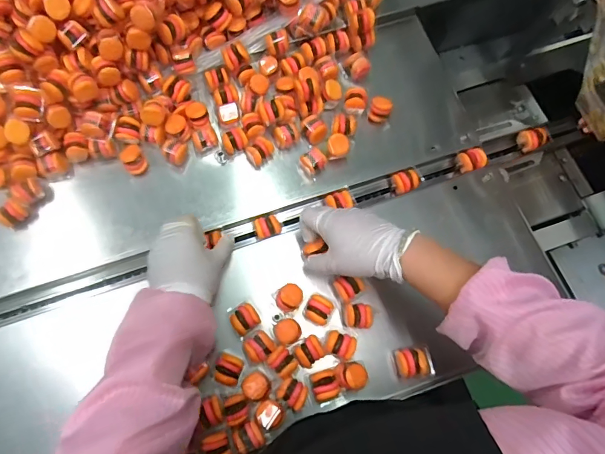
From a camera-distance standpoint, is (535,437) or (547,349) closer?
(535,437)

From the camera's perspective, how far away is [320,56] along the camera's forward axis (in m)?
0.58

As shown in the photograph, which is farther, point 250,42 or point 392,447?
point 250,42

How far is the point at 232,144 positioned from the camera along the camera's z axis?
53.0 centimetres

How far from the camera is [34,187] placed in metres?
0.48

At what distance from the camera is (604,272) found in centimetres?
74.3

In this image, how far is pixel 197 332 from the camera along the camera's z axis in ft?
1.29

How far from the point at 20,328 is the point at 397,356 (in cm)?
45.2

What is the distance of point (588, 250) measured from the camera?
2.431 feet

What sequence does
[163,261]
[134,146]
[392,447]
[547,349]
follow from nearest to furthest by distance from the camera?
[392,447]
[547,349]
[163,261]
[134,146]

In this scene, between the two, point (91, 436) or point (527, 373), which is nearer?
point (91, 436)

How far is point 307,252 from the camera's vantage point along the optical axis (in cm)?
49.5

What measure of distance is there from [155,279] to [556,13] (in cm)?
64.3

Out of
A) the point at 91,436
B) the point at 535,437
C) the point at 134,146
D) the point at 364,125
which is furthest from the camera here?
the point at 364,125

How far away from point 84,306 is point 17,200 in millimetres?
159

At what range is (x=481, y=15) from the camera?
0.74 meters

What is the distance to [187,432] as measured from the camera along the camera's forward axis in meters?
0.35

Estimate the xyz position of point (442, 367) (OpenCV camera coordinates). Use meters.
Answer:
(0.164, 0.167, 0.496)

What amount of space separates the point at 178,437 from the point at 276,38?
0.50 metres

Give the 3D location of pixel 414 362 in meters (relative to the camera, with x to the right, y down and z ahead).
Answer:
(0.126, 0.154, 0.475)

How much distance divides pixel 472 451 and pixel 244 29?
1.807 feet

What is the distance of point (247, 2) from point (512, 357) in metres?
0.52

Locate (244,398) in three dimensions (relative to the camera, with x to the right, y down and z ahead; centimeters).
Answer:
(-6.6, 18.9, 44.3)
